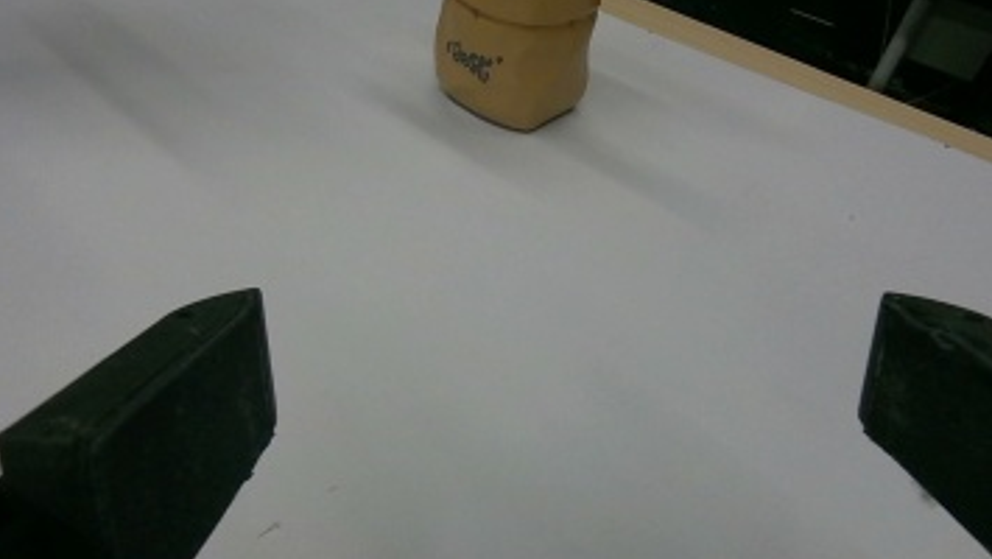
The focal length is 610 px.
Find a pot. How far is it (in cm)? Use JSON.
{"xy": [518, 37], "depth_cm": 28.5}
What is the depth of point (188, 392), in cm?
6.8
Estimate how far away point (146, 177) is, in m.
0.27
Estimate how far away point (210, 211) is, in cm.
25.8
